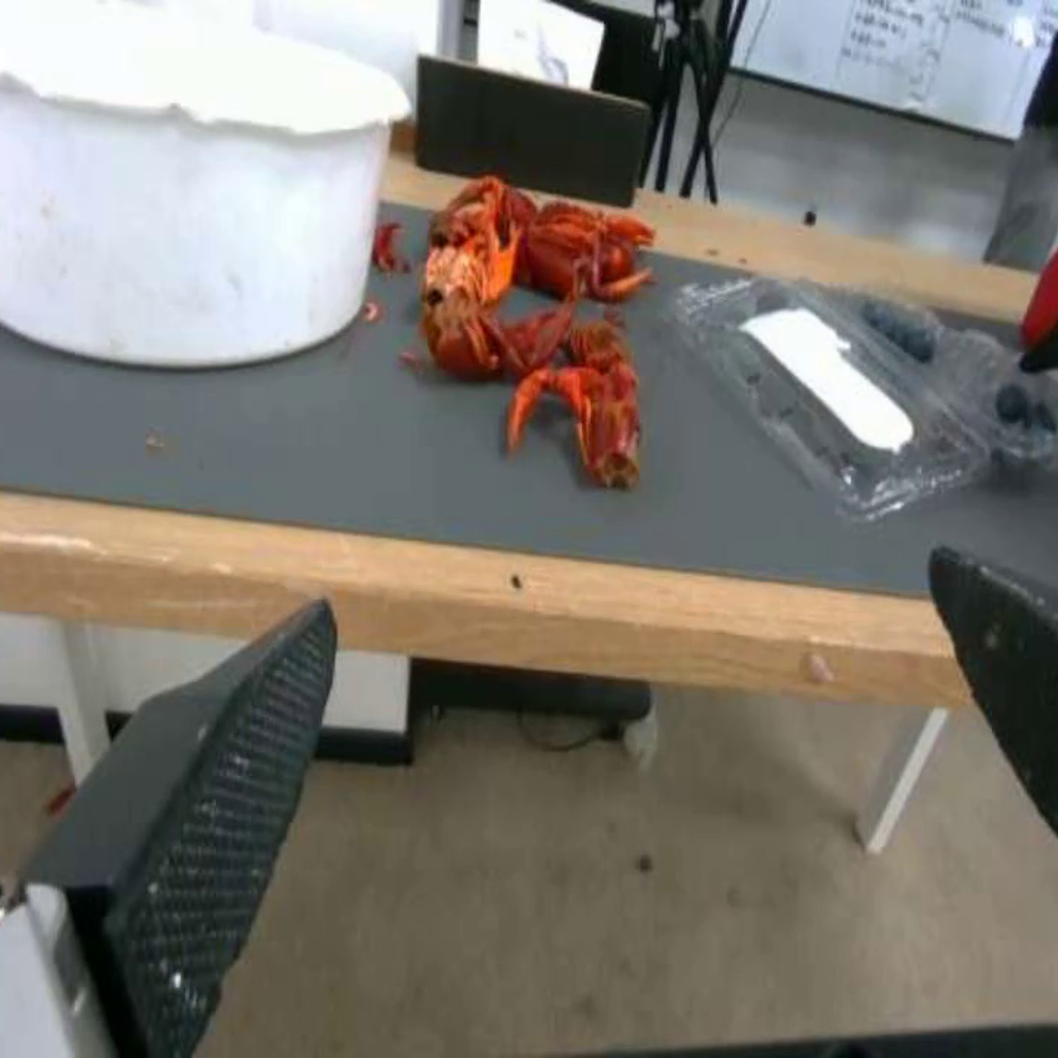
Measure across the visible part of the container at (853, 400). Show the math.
Actual size ≈ 21.8 cm
Edges: (681, 334), (1025, 467)
Apparent size = √((1025 - 681)² + (467 - 334)²) = 369 px
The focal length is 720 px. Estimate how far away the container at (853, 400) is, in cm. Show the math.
Depth = focal length × actual size / apparent size = 720 × 21.8 / 369 = 42.5 cm
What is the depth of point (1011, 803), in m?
1.422
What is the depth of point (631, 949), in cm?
105.0
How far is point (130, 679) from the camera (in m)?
1.089
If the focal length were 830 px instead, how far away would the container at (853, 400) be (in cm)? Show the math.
Depth = focal length × actual size / apparent size = 830 × 21.8 / 369 = 49.0 cm
